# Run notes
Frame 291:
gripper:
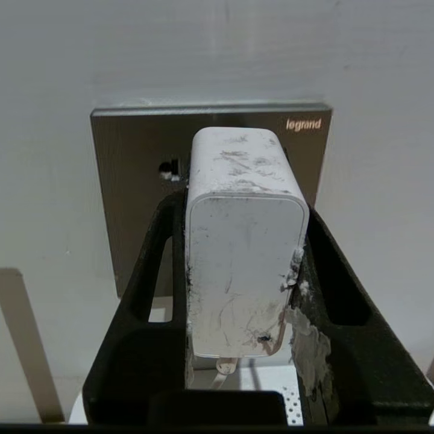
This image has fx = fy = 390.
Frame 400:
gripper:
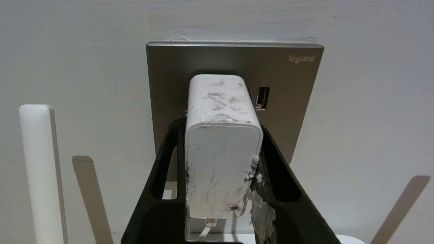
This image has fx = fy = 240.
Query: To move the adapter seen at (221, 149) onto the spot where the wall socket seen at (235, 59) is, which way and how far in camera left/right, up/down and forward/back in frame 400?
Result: right 0.4 inches, up 1.8 inches, forward 1.1 inches
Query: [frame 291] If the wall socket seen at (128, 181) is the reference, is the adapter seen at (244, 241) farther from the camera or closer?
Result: closer
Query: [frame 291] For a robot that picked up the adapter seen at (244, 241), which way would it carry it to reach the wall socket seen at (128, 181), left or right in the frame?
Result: left
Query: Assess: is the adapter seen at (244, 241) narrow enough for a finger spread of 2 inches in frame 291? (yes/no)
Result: yes
